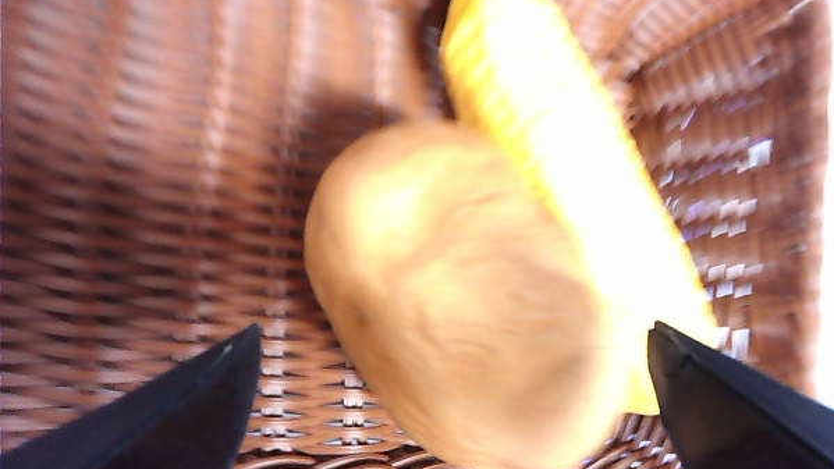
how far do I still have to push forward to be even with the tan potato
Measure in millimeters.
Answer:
About 23 millimeters, forward only.
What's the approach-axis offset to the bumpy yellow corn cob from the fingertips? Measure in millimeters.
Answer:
Looks like 82 millimeters.
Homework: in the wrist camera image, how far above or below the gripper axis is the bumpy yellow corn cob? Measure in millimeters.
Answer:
Just 44 millimeters up.
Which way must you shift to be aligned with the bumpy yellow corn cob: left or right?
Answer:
Pretty sure it's right.
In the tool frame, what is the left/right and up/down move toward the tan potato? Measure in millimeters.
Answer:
Go 1 millimeter to the left and 2 millimeters up.
